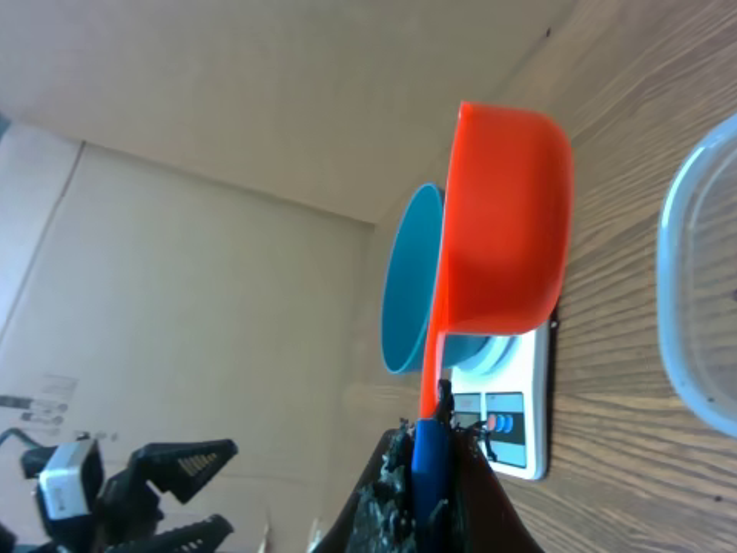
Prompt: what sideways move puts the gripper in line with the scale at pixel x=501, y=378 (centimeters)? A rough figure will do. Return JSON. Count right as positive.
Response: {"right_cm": 5}

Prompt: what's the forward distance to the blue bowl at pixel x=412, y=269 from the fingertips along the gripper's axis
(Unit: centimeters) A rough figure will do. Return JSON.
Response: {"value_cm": 40}

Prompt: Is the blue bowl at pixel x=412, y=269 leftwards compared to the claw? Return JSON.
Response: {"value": true}

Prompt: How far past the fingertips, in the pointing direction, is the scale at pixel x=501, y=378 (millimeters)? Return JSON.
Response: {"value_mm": 268}

